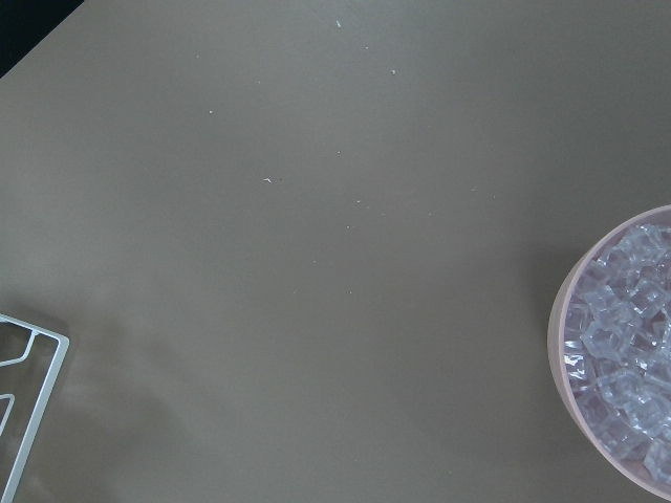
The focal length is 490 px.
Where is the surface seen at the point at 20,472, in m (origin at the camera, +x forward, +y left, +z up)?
(0.413, 0.269, -0.186)

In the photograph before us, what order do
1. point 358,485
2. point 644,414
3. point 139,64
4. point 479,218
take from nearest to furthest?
point 644,414
point 358,485
point 479,218
point 139,64

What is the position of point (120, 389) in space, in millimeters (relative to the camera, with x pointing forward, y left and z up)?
(422, 187, -117)

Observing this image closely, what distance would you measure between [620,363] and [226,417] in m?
0.314

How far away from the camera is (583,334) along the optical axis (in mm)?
363

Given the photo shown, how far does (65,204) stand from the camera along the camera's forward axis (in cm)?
44.8

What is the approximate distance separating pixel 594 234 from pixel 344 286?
224 mm

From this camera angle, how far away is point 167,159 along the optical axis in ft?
1.476

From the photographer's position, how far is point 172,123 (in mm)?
455

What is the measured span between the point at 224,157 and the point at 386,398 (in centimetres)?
25.8

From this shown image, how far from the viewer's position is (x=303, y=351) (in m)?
0.420

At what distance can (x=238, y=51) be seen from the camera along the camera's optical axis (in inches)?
18.19

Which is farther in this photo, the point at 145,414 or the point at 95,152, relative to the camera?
the point at 95,152

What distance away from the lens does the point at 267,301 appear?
42.7 centimetres

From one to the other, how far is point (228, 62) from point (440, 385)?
352 mm

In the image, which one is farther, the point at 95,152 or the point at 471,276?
the point at 95,152

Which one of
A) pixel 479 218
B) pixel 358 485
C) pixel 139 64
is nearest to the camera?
pixel 358 485

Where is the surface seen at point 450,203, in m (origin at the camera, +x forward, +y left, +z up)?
(0.433, -0.101, 0.045)

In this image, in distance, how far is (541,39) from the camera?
45.1 cm

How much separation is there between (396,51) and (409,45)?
1.3 centimetres

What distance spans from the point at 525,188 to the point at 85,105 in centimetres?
41.5

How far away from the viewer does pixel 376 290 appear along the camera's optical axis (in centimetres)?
42.5

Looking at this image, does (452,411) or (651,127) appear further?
(651,127)
